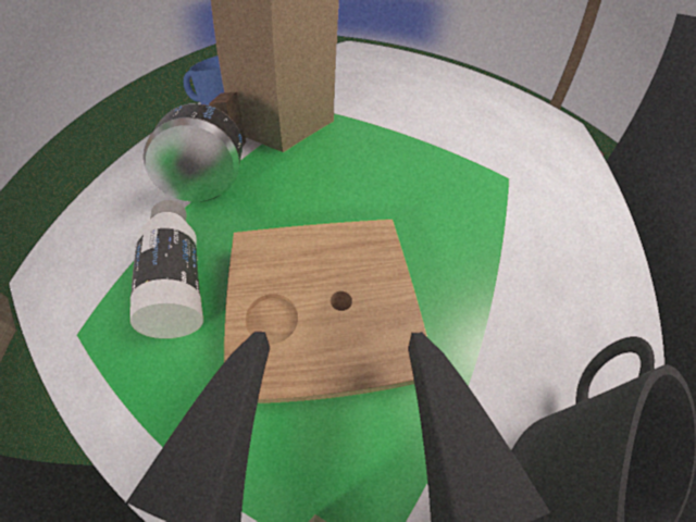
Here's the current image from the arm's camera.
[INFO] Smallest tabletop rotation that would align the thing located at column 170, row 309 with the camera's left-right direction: 68 degrees
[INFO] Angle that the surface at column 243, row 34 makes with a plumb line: 0 degrees
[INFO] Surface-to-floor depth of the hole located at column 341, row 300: 0.8 inches
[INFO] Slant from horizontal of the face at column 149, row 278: 3 degrees
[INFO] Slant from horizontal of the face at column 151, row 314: 90 degrees
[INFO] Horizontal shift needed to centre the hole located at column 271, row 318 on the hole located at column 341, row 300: 1.6 inches
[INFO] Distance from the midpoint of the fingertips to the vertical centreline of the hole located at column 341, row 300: 1.2 inches
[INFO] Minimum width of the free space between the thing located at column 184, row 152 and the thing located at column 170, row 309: 1.1 inches
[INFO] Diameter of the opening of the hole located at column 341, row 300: 0.5 inches
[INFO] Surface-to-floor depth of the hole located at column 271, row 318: 0.2 inches
